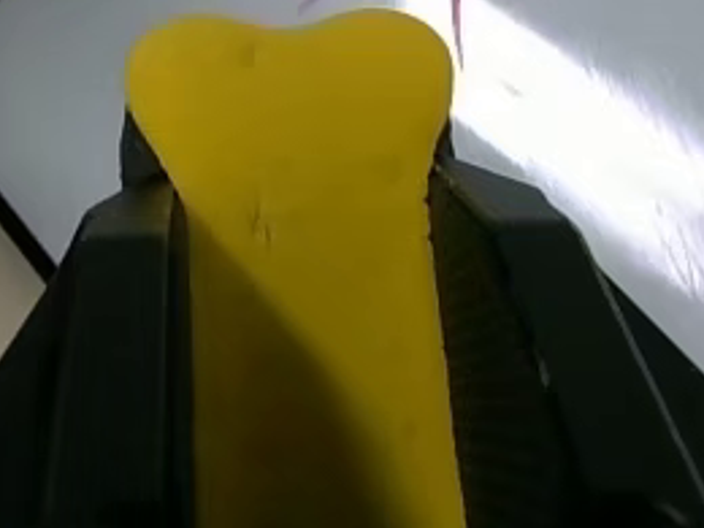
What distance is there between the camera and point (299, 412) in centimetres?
9.2

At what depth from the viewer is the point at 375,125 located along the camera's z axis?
104 millimetres

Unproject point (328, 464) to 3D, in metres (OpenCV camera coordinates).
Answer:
(-0.002, 0.016, 0.092)

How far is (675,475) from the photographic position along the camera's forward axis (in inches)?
2.66

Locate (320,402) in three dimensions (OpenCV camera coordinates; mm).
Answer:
(-3, 11, 92)

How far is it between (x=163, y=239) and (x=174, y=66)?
28mm

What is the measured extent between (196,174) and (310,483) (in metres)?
0.029

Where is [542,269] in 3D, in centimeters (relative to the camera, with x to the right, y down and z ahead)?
(1.3, 0.0, 8.0)

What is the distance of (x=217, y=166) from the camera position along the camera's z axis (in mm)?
100

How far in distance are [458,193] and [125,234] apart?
2.9 cm

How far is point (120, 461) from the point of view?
64 mm

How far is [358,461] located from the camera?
9.2 cm

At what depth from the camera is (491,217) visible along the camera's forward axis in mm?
86

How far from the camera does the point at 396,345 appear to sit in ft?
0.310

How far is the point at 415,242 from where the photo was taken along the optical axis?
98 millimetres

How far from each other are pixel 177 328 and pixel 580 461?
2.9cm
